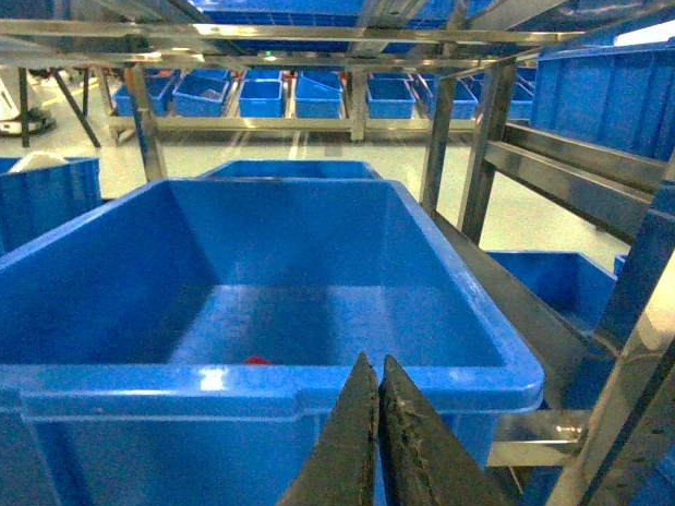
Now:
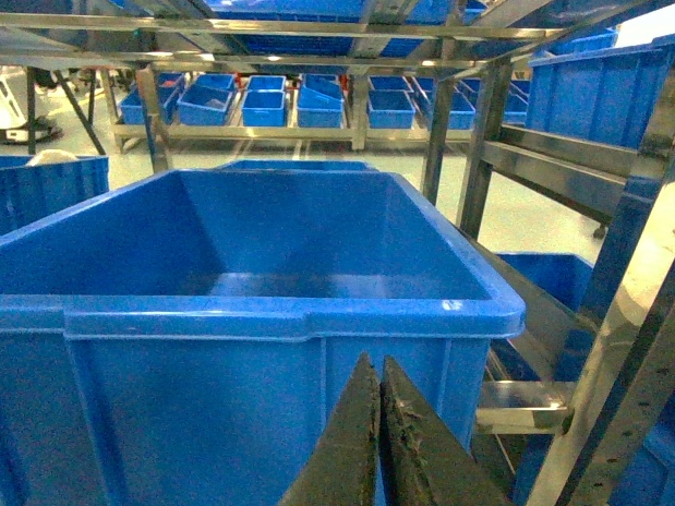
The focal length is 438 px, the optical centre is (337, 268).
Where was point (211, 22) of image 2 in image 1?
[198, 28]
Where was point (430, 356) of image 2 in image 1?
hidden
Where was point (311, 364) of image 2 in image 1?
[303, 440]
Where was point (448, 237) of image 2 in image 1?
[453, 267]
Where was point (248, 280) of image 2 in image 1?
[242, 294]
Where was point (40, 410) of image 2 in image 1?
[3, 487]
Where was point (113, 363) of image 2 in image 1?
[82, 440]
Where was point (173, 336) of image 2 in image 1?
[146, 418]
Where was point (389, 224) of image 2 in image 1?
[390, 235]
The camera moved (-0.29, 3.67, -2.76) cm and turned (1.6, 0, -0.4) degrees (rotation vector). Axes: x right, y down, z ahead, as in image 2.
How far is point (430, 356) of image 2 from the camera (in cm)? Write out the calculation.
Same point in image 1: hidden, so can't triangulate
Depth ≈ 23.5 cm
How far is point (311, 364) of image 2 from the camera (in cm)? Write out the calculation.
Same point in image 1: (303, 440)
Lens distortion: small
With the camera's turn undone = (303, 440) rotated by (-1.6, 0, 0.4) degrees = (301, 454)
Parallax in y = 454 − 364 = 90 px
Pixels from centre = 454 − 268 = 186 px
Depth = (focal length × move down − pixels from centre × move ahead) ÷ parallax = (438 × 3.67 − 186 × (-2.76)) ÷ 90 = (1607.46 − (-513.36)) ÷ 90 = 2120.82 ÷ 90 = 23.6 cm
